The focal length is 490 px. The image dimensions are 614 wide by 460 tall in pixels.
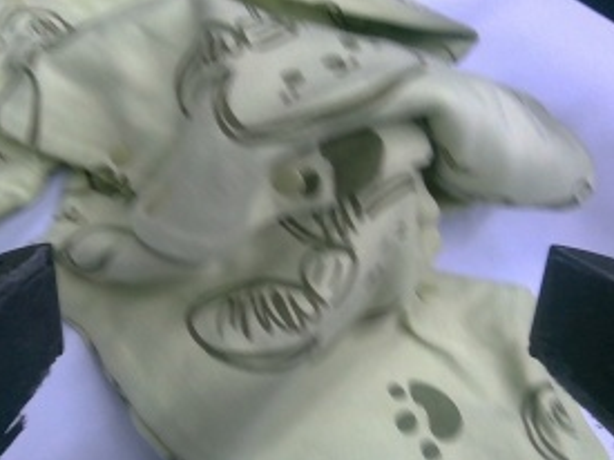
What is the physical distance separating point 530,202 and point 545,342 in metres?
0.118

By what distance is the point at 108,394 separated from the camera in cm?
15.3

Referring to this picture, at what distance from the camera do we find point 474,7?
388 mm

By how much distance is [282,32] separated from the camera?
154 millimetres

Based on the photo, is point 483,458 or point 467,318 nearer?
point 483,458

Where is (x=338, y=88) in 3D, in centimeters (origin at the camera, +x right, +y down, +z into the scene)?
(0.9, -4.1, 14.1)

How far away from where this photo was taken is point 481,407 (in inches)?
7.20

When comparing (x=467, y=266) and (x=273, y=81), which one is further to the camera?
(x=467, y=266)

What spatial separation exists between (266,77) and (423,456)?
133mm

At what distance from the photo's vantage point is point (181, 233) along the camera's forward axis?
143 millimetres

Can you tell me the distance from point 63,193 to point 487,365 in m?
0.183

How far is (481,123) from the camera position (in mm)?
161

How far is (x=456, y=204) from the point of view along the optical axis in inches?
10.15

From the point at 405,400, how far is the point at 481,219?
11.7 centimetres

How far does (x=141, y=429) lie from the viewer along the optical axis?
146mm

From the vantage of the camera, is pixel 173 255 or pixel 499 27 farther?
pixel 499 27

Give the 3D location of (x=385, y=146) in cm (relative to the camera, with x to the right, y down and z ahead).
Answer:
(2.2, -2.4, 14.5)

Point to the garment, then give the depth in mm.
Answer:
(271, 219), 144 mm
